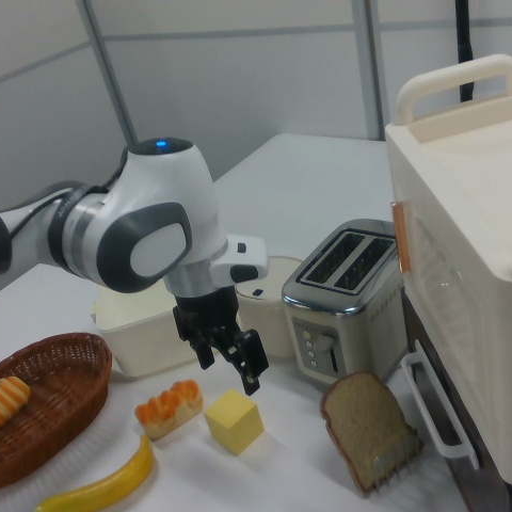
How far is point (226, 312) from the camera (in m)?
0.785
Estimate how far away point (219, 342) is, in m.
0.811
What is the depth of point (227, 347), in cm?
81.4
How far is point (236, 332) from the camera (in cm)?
79.8
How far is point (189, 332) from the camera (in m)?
0.892
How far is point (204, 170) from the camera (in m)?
0.705
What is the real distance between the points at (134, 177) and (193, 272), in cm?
13.2
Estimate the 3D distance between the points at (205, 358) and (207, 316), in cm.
14.2
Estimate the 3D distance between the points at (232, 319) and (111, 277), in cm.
19.6
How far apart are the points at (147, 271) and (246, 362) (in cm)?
20.0
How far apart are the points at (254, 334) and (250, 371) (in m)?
0.049
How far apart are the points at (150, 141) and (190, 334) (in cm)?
29.9
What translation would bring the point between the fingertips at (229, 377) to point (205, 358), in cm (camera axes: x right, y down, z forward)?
-3.5, -2.1, 2.0
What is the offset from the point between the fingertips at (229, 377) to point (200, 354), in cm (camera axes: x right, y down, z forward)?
-4.1, -2.9, 1.0
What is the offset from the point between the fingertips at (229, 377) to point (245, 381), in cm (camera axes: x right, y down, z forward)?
2.3, -0.4, -5.2
